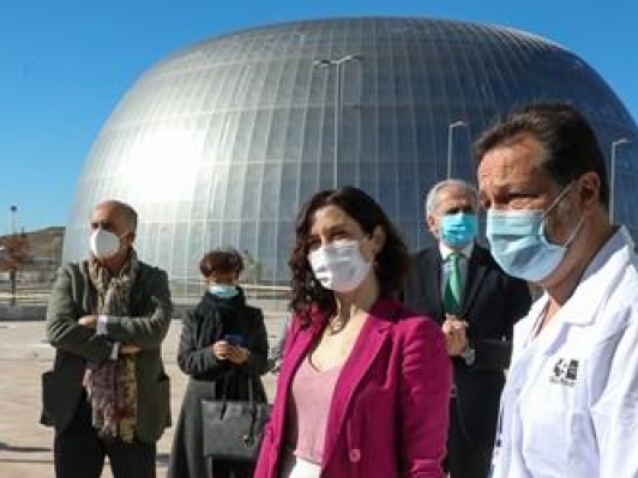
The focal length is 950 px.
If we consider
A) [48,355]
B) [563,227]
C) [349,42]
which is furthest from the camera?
[349,42]

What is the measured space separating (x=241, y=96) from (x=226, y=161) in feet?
15.6

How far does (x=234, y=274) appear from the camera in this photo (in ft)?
20.7

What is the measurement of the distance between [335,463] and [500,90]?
58792 millimetres

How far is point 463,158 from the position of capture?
185ft

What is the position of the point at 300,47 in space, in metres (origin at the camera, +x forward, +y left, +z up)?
(60.38, 1.19, 12.22)

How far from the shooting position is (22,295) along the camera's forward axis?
181ft

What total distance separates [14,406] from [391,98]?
4644cm

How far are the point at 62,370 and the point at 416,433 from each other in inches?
103

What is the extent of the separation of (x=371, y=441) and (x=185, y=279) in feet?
172

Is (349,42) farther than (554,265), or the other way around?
(349,42)

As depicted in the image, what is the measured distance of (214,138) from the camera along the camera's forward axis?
5699cm

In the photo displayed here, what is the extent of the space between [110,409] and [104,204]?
1.17 m

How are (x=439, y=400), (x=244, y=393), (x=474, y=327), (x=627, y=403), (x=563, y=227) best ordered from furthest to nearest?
(x=244, y=393), (x=474, y=327), (x=439, y=400), (x=563, y=227), (x=627, y=403)

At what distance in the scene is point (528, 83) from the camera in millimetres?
61397

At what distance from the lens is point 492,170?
7.72ft

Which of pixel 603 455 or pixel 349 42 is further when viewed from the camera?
pixel 349 42

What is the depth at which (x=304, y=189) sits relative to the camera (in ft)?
177

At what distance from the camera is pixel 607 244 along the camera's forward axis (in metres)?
2.23

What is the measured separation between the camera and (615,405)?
1.92 m

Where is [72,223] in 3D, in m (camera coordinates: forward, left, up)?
(66.48, 17.38, 1.10)

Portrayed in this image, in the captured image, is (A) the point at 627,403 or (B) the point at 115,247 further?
(B) the point at 115,247

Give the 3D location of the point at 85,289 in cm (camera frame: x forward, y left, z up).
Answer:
(542, 134, -29)
